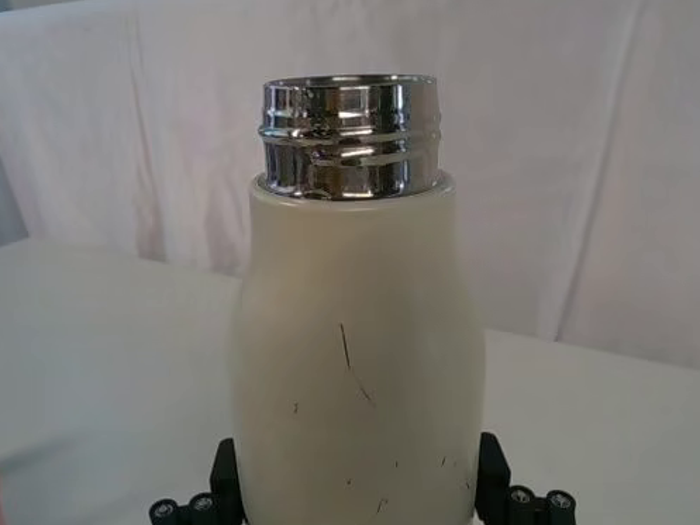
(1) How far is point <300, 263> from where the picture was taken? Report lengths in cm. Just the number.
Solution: 11.9
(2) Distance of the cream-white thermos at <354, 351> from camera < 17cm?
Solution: Yes
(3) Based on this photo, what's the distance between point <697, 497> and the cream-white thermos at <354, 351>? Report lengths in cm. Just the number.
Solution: 27.6
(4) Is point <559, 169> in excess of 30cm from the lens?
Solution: Yes
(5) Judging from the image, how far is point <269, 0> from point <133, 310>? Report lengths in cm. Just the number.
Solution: 33.5
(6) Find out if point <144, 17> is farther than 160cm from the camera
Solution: No
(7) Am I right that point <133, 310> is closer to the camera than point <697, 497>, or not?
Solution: No
